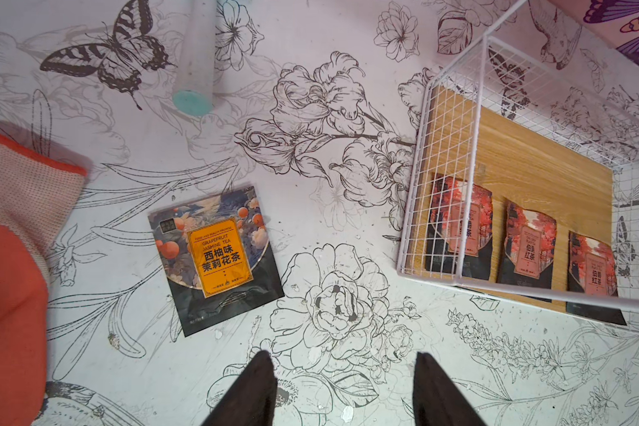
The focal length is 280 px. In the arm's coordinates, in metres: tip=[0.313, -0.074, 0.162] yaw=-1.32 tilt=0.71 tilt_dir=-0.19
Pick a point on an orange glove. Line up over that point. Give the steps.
Orange glove: pixel (17, 189)
Spot straight below the gripper: (284, 302)
Offset right in the image ≈ -0.175 m
Offset up in the image ≈ 0.077 m
Image right, in the arm's axes = (cos(yaw), sin(yaw)) = (cos(-1.32), sin(-1.32)) = (0.248, -0.969)
Image up, in the arm's axes = (-sin(yaw), cos(yaw)) = (0.969, 0.248)
Move = offset right × image right + offset up × image up = -0.175 × (0.248, -0.969) + 0.077 × (0.969, 0.248) = (0.031, 0.189) m
Target = tip + move = (0.313, -0.074) + (0.031, 0.189) = (0.344, 0.115) m
Distance to move = √(0.031² + 0.189²) = 0.192 m
Lined up before moving (within 0.02 m)? 0.192 ≥ 0.02, so no
